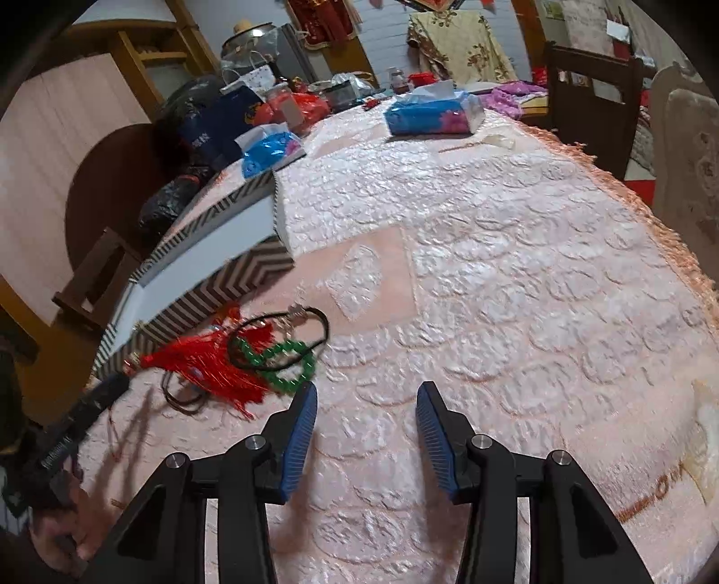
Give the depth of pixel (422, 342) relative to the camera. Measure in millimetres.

147

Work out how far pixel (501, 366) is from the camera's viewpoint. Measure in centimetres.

12

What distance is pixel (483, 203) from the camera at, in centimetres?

20

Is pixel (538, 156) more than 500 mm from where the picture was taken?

no

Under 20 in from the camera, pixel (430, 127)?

yes

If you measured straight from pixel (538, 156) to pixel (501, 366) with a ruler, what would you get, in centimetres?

26

